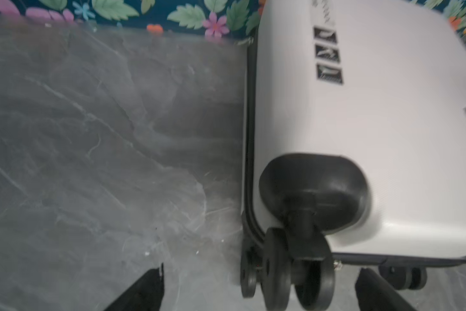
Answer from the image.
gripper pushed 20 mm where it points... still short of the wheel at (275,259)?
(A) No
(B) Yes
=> (B) Yes
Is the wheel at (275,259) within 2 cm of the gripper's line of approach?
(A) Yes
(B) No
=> (B) No
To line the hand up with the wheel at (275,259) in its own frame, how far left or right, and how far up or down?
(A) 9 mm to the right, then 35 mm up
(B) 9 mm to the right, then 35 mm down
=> (B) 9 mm to the right, then 35 mm down
